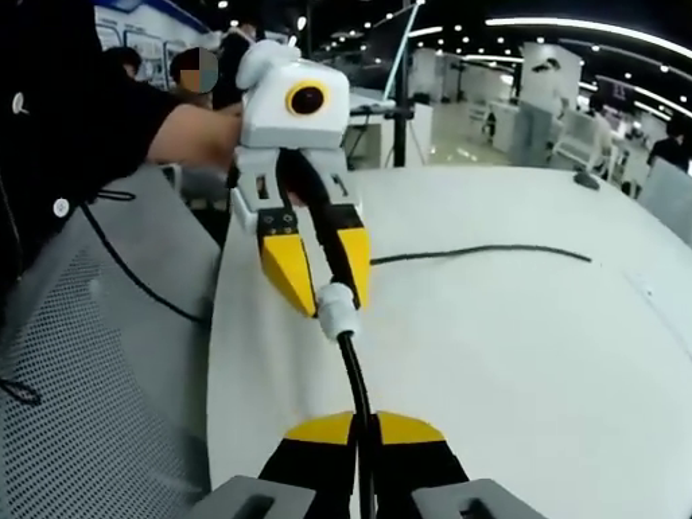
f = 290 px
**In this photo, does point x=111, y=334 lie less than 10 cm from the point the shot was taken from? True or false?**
false

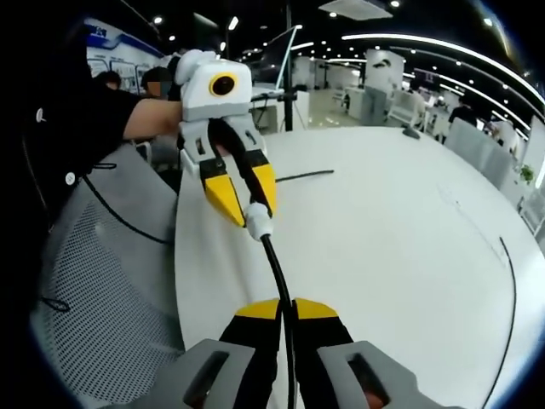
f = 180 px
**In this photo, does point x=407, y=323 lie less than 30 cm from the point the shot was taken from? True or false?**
true

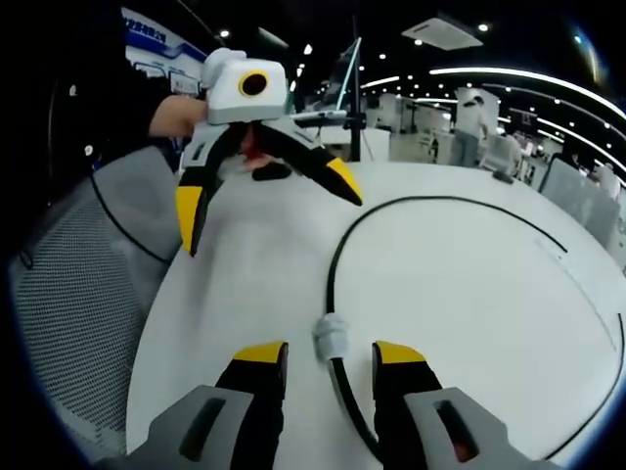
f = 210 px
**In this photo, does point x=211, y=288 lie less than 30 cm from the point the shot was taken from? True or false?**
true

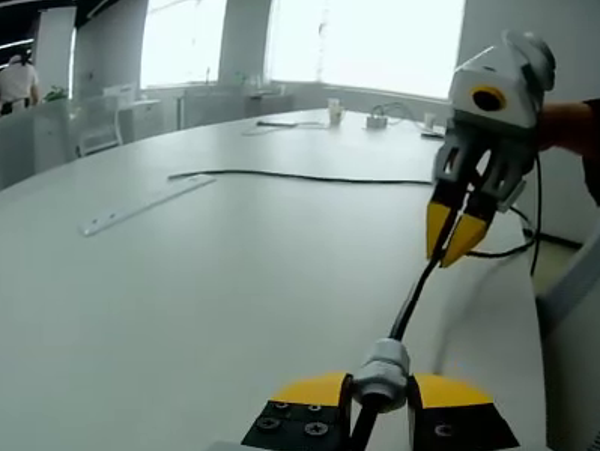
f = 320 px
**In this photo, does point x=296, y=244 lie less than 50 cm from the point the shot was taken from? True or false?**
true

